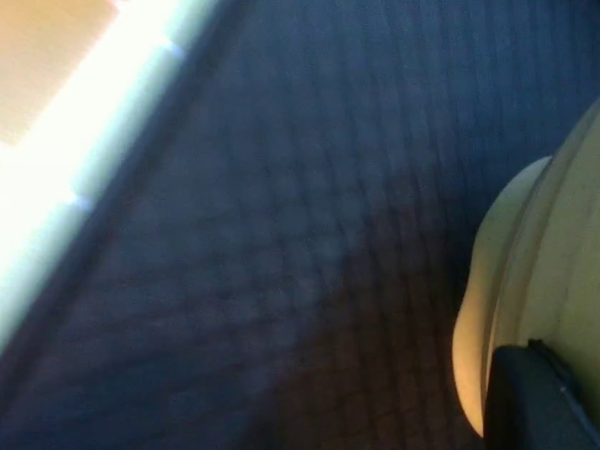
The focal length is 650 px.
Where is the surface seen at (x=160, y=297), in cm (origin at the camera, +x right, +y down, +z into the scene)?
(-3.6, 1.9, 17.0)

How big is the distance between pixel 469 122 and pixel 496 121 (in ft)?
0.04

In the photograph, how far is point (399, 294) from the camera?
210 millimetres

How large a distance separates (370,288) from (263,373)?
0.144ft

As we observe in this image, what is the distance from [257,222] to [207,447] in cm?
6.3

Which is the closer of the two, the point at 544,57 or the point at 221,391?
the point at 221,391

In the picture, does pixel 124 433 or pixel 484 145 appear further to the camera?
pixel 484 145

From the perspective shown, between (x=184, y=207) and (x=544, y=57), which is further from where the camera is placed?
(x=544, y=57)

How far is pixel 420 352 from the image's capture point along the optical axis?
0.705 feet

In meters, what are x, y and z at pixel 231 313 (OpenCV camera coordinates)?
(-0.019, 0.025, 0.181)

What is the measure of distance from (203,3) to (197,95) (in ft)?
0.09

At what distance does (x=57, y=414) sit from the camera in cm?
15.8

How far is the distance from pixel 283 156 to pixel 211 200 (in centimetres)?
2.6

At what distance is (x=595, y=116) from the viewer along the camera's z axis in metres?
0.12

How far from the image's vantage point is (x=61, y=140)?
0.530 ft

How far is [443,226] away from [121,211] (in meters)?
0.11

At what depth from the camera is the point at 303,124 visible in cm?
19.2

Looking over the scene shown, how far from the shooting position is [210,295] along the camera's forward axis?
17.8 centimetres

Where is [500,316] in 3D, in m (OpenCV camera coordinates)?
(0.042, 0.019, 0.137)

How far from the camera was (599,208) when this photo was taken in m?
0.11

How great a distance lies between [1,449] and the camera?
15.1 cm
